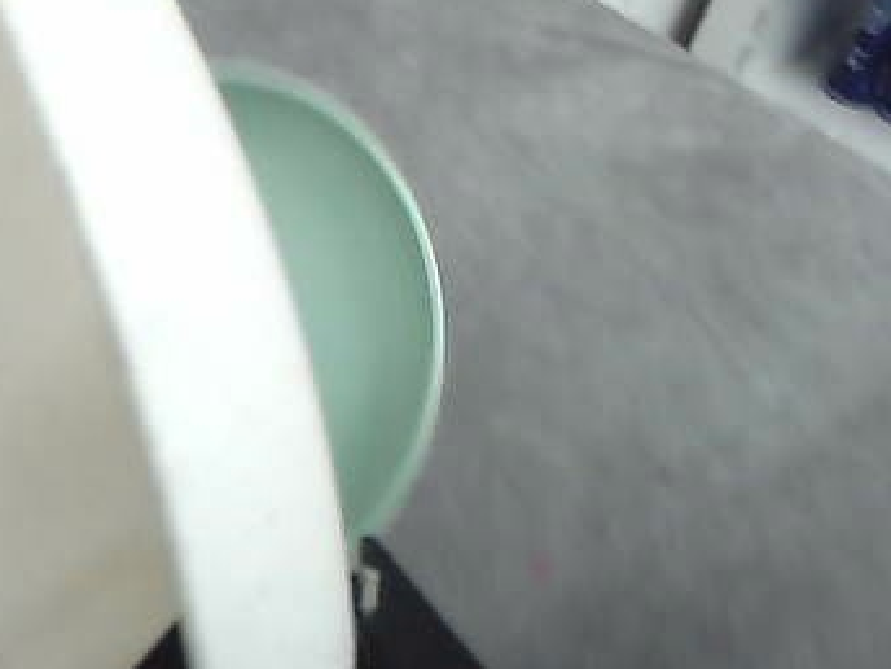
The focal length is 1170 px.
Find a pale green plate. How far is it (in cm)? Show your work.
Position in the image: (350, 229)
Edge pixels: (301, 83), (414, 474)
Apparent size = sqrt((414 - 301)^2 + (474 - 83)^2) = 407 px
Real size: about 14.6 cm
Distance = focal length * real size / apparent size = 1170 * 14.6 / 407 = 42.0 cm
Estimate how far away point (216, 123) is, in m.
0.084
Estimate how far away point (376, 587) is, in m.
0.115
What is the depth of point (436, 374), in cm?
37.6
